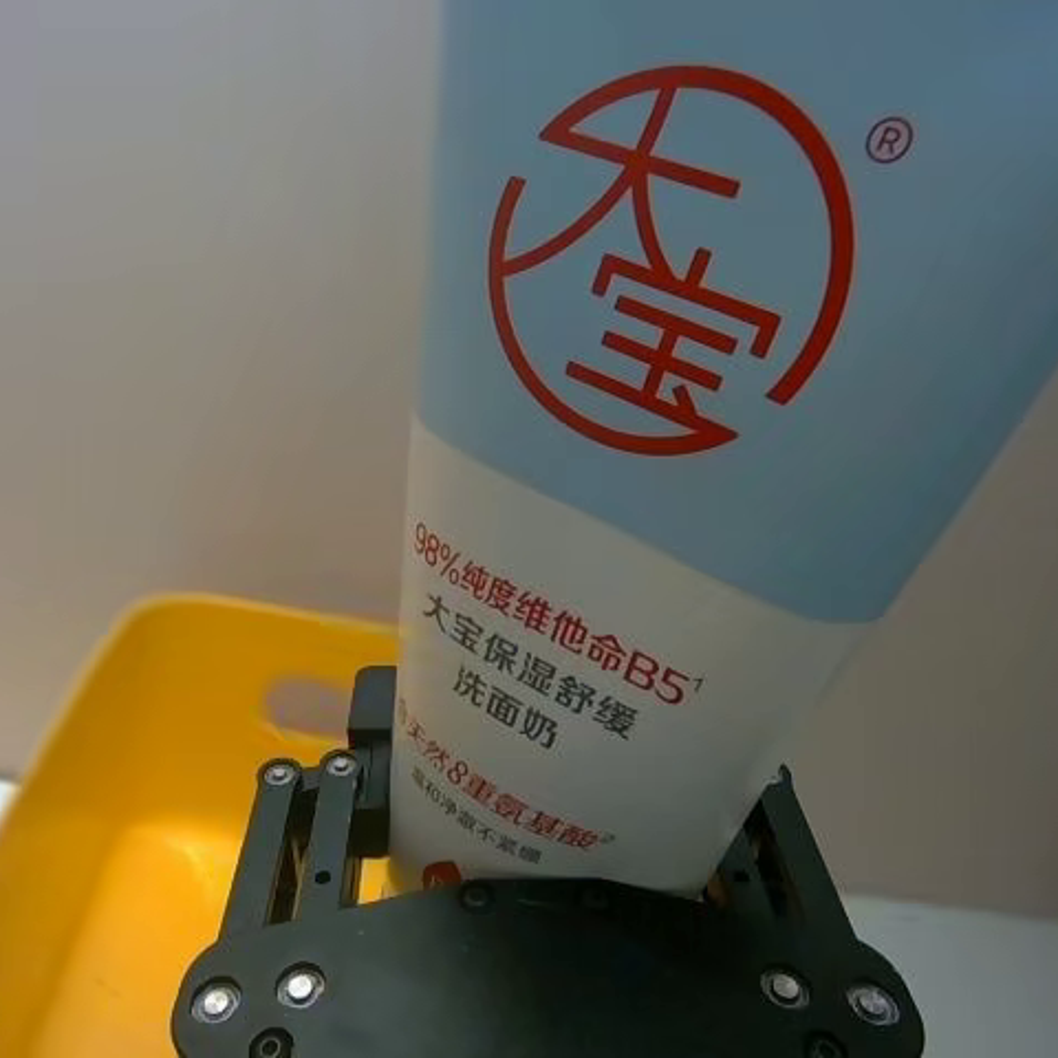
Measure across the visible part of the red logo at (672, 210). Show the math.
Physical size ≈ 3.4 cm
Edge pixels: (672, 67), (672, 455)
Size in pixels = 455 - 67 = 388 px
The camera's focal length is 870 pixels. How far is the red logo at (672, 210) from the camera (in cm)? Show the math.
Distance = focal length × physical size / size in pixels = 870 × 3.4 / 388 = 7.6 cm
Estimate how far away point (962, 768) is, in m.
0.47
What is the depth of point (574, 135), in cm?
7.7
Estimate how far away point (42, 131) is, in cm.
31.5
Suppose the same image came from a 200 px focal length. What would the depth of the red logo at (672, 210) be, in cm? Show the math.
Distance = focal length × physical size / size in pixels = 200 × 3.4 / 388 = 1.8 cm
